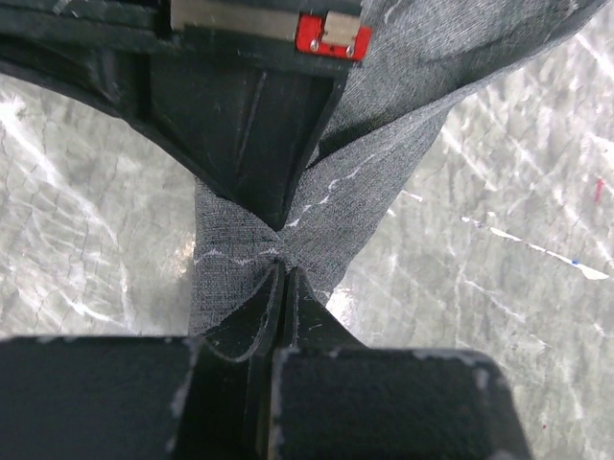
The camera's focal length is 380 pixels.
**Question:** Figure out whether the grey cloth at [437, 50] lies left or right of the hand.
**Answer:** Should be right.

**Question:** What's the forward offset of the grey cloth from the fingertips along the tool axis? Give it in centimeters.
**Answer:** 10.6 centimetres from the fingertips.

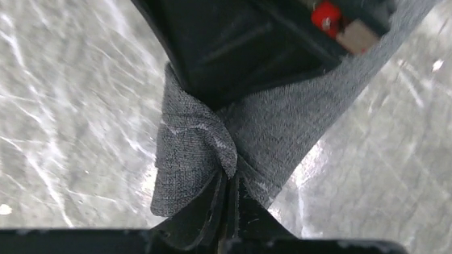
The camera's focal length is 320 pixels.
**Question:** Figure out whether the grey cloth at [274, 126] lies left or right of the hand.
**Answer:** Should be right.

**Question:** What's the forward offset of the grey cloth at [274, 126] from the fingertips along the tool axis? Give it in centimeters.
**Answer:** 2.5 centimetres from the fingertips.

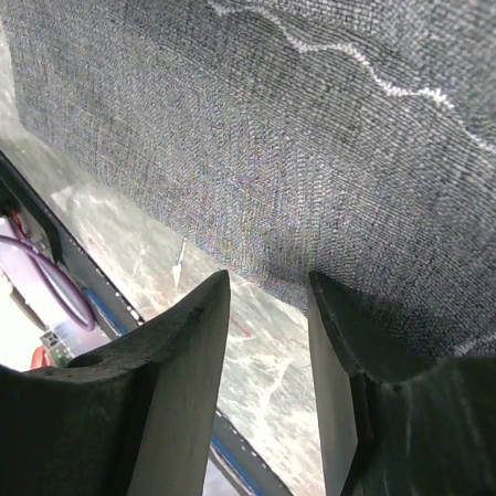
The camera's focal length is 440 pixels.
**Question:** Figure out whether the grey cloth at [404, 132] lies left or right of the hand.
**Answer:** Should be right.

